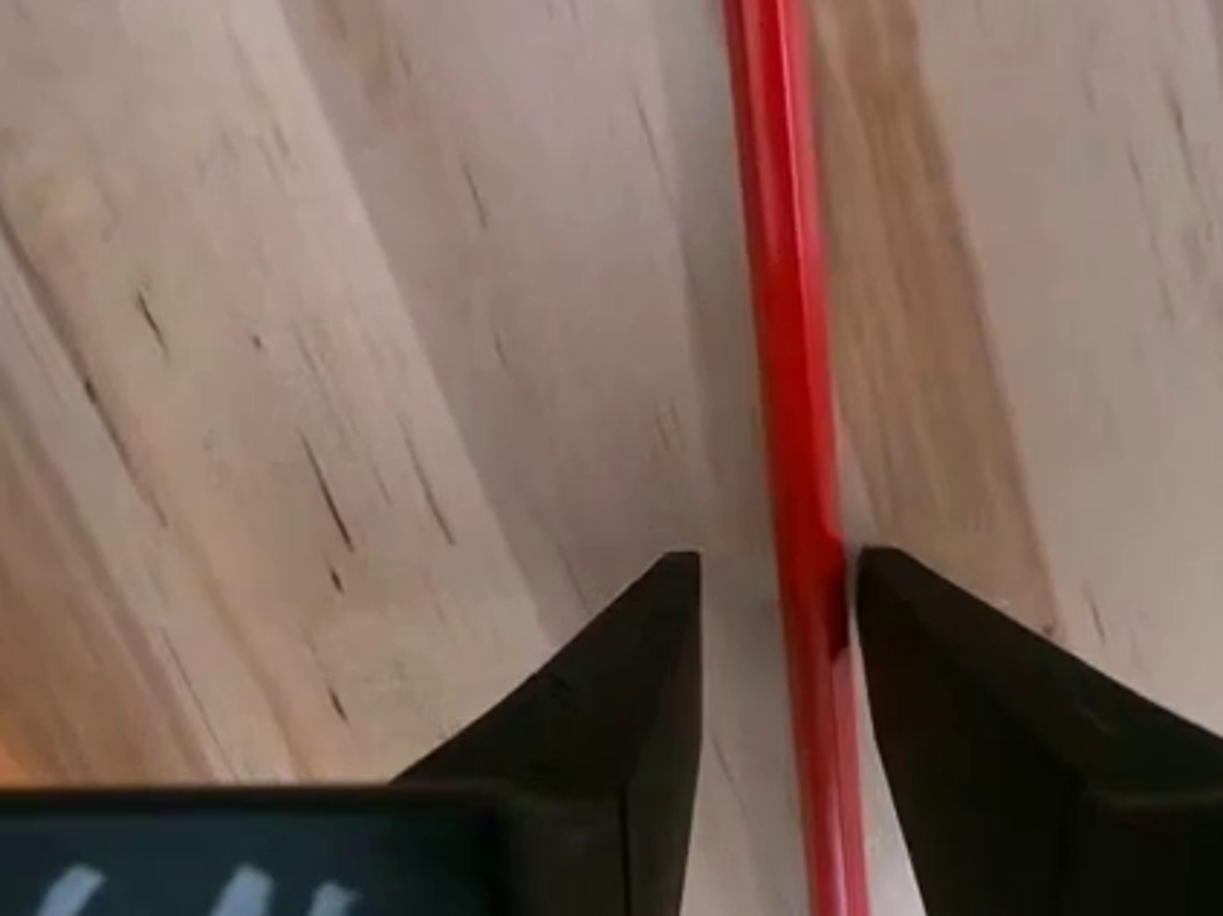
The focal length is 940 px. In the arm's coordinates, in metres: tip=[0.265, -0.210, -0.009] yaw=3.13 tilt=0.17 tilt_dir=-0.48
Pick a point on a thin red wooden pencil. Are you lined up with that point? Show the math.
Thin red wooden pencil: pixel (773, 252)
Spot straight below the gripper: (794, 586)
Error right in the picture ~ -0.003 m
Error up in the picture ~ 0.039 m
Picture right, in the arm's axes = (cos(yaw), sin(yaw)) = (cos(3.13), sin(3.13)) = (-1.000, 0.012)
Picture up, in the arm's axes = (-sin(yaw), cos(yaw)) = (-0.012, -1.000)
Move = error right * picture right + error up * picture up = -0.003 * (-1.000, 0.012) + 0.039 * (-0.012, -1.000) = (0.003, -0.039) m
Target = tip + move = (0.265, -0.210) + (0.003, -0.039) = (0.268, -0.249) m
Length of the move = sqrt(0.003**2 + (-0.039)**2) = 0.039 m
Lined up (within 0.02 m)? 0.039 >= 0.02, so no
